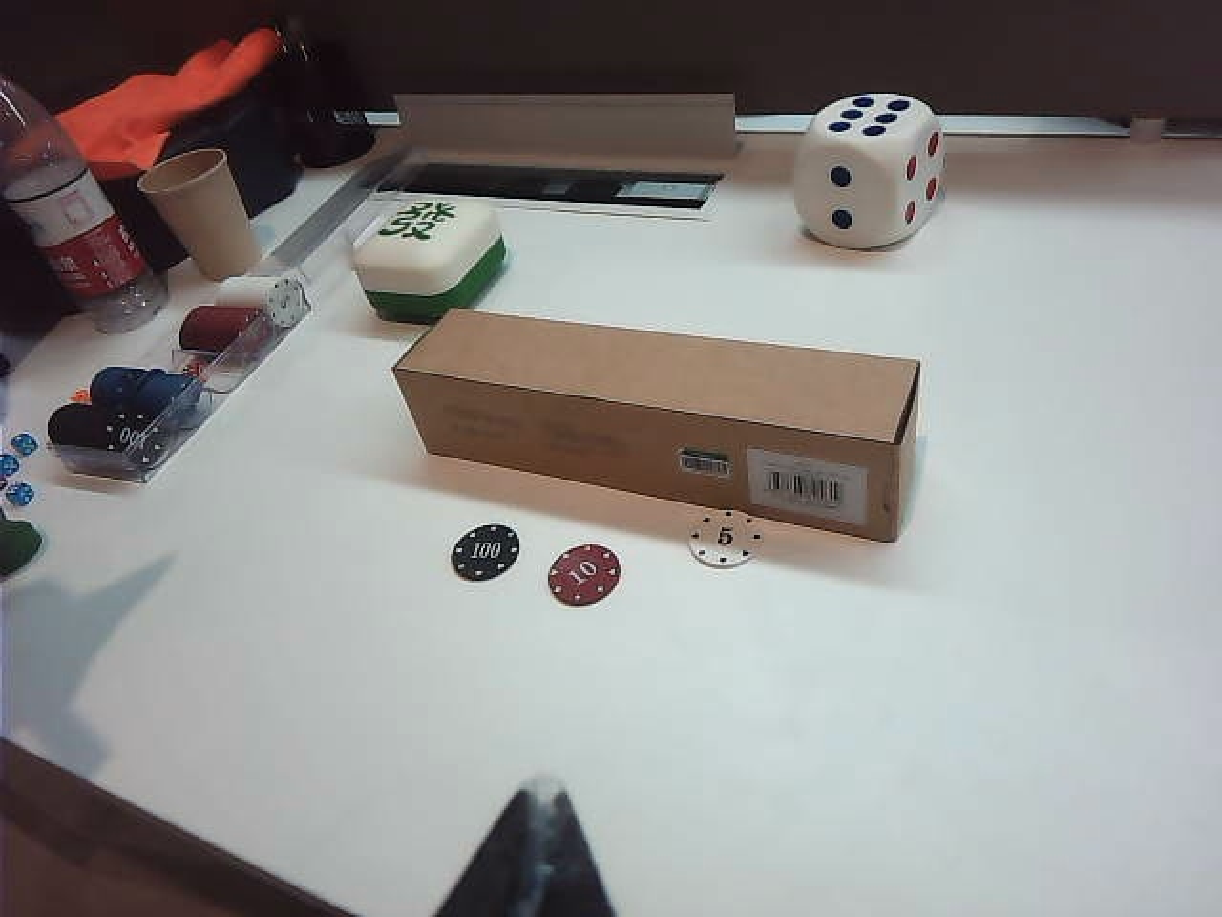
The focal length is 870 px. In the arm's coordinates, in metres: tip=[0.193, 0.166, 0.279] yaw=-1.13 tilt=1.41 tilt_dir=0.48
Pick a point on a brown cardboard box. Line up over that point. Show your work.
Brown cardboard box: pixel (659, 419)
Going straight down, the gripper lands: below the image
Offset right in the image ~ -0.016 m
Offset up in the image ~ 0.304 m
Image right, in the arm's axes = (cos(yaw), sin(yaw)) = (cos(-1.13), sin(-1.13)) = (0.427, -0.904)
Image up, in the arm's axes = (-sin(yaw), cos(yaw)) = (0.904, 0.427)
Move = offset right * image right + offset up * image up = -0.016 * (0.427, -0.904) + 0.304 * (0.904, 0.427) = (0.268, 0.144) m
Goal = tip + move = (0.193, 0.166) + (0.268, 0.144) = (0.461, 0.310) m
Distance to move = sqrt(0.268**2 + 0.144**2) = 0.304 m
Lined up before the move (within 0.02 m)? 0.304 >= 0.02, so no
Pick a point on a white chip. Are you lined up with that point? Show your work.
White chip: pixel (724, 541)
Going straight down, the gripper lands: below the image
Offset right in the image ~ 0.010 m
Offset up in the image ~ 0.269 m
Image right, in the arm's axes = (cos(yaw), sin(yaw)) = (cos(-1.13), sin(-1.13)) = (0.427, -0.904)
Image up, in the arm's axes = (-sin(yaw), cos(yaw)) = (0.904, 0.427)
Move = offset right * image right + offset up * image up = 0.010 * (0.427, -0.904) + 0.269 * (0.904, 0.427) = (0.247, 0.106) m
Goal = tip + move = (0.193, 0.166) + (0.247, 0.106) = (0.440, 0.272) m
Distance to move = sqrt(0.247**2 + 0.106**2) = 0.269 m
Lined up (within 0.02 m)? 0.269 >= 0.02, so no
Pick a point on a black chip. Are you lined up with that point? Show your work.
Black chip: pixel (487, 554)
Going straight down, the gripper lands: below the image
Offset right in the image ~ -0.121 m
Offset up in the image ~ 0.277 m
Image right, in the arm's axes = (cos(yaw), sin(yaw)) = (cos(-1.13), sin(-1.13)) = (0.427, -0.904)
Image up, in the arm's axes = (-sin(yaw), cos(yaw)) = (0.904, 0.427)
Move = offset right * image right + offset up * image up = -0.121 * (0.427, -0.904) + 0.277 * (0.904, 0.427) = (0.199, 0.228) m
Goal = tip + move = (0.193, 0.166) + (0.199, 0.228) = (0.392, 0.394) m
Distance to move = sqrt(0.199**2 + 0.228**2) = 0.303 m
Lined up (within 0.02 m)? 0.303 >= 0.02, so no
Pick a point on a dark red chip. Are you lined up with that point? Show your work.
Dark red chip: pixel (587, 575)
Going straight down, the gripper lands: below the image
Offset right in the image ~ -0.064 m
Offset up in the image ~ 0.255 m
Image right, in the arm's axes = (cos(yaw), sin(yaw)) = (cos(-1.13), sin(-1.13)) = (0.427, -0.904)
Image up, in the arm's axes = (-sin(yaw), cos(yaw)) = (0.904, 0.427)
Move = offset right * image right + offset up * image up = -0.064 * (0.427, -0.904) + 0.255 * (0.904, 0.427) = (0.203, 0.167) m
Goal = tip + move = (0.193, 0.166) + (0.203, 0.167) = (0.396, 0.333) m
Distance to move = sqrt(0.203**2 + 0.167**2) = 0.263 m
Lined up (within 0.02 m)? 0.263 >= 0.02, so no
